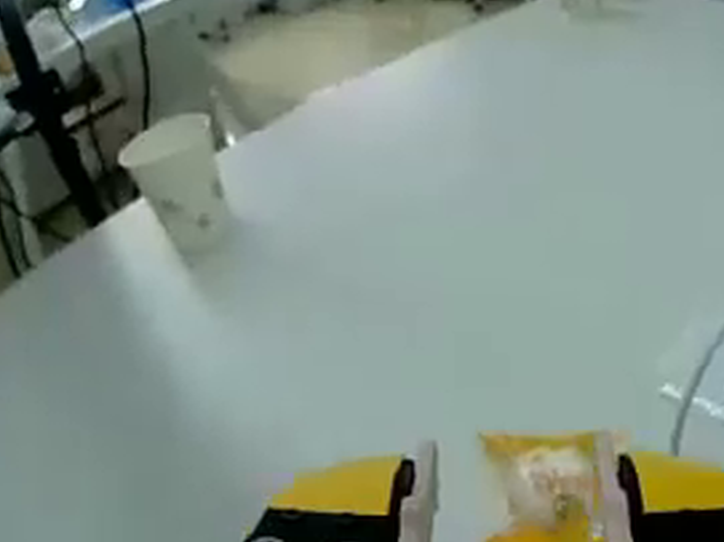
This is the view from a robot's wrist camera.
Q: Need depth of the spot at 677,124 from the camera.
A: 39cm.
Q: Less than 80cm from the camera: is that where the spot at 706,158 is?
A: Yes.
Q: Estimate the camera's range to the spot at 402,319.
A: 32cm.
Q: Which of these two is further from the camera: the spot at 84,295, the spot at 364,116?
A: The spot at 364,116.
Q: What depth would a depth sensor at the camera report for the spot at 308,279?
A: 37cm.
